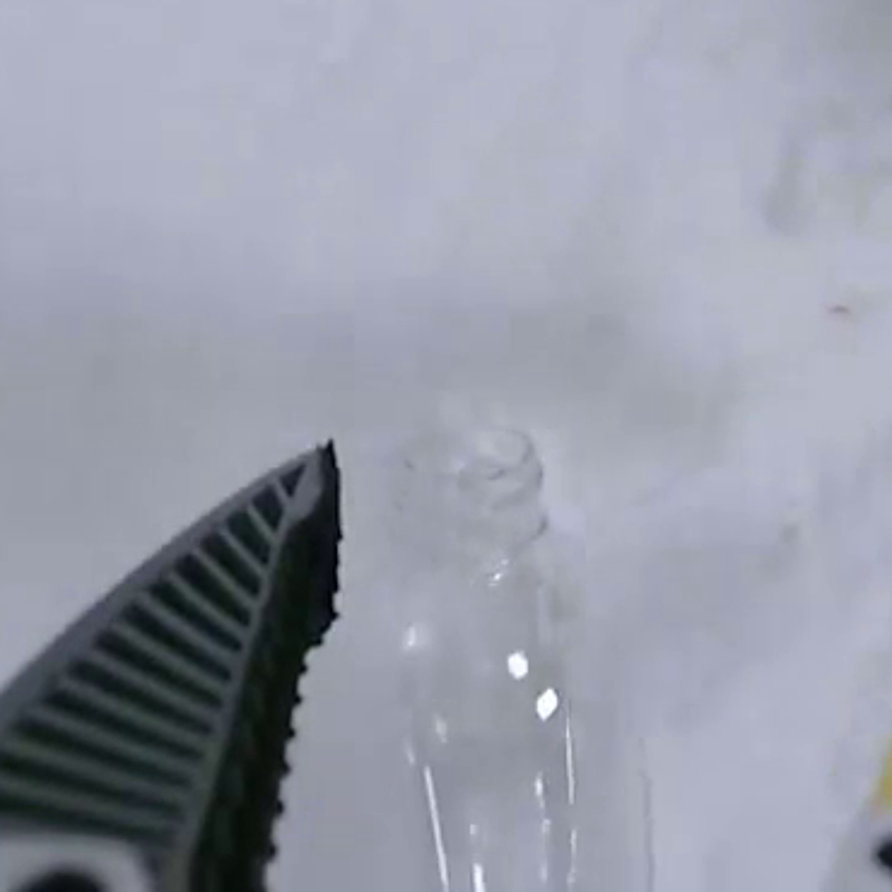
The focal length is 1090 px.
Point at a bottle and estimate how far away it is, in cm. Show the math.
Pixel: (519, 765)
Edges: (399, 677), (583, 656)
Size in pixels = sqrt((583 - 399)^2 + (677 - 656)^2) = 185 px
Physical size: about 3.0 cm
Depth = focal length * physical size / size in pixels = 1090 * 3.0 / 185 = 17.7 cm
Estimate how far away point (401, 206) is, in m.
0.152
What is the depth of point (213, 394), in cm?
16.3
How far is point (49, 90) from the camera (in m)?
0.150
